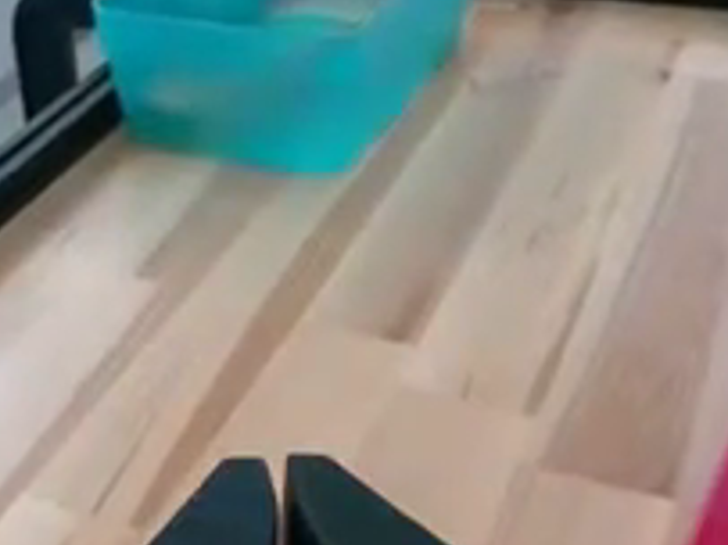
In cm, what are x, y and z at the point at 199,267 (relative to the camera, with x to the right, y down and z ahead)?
(-6.6, -0.2, 44.9)

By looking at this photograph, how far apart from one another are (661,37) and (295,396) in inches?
13.12

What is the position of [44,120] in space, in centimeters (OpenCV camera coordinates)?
(-14.7, -7.0, 52.1)

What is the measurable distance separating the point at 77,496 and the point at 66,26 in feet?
1.103

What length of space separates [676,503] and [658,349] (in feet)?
0.241

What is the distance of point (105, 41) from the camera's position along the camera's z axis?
507mm

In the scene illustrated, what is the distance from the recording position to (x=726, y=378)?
39.3cm

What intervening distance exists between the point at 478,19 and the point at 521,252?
232mm

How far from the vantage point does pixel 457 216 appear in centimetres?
47.9

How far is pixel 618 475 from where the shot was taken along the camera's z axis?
0.355m

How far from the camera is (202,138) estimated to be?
51.8 cm

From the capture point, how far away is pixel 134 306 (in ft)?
1.396

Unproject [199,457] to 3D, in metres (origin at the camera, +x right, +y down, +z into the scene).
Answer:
(-0.052, 0.058, 0.358)

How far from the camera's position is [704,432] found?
1.216 feet

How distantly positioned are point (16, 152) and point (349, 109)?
146 millimetres

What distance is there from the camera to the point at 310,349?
15.94 inches

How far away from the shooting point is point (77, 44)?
618 millimetres
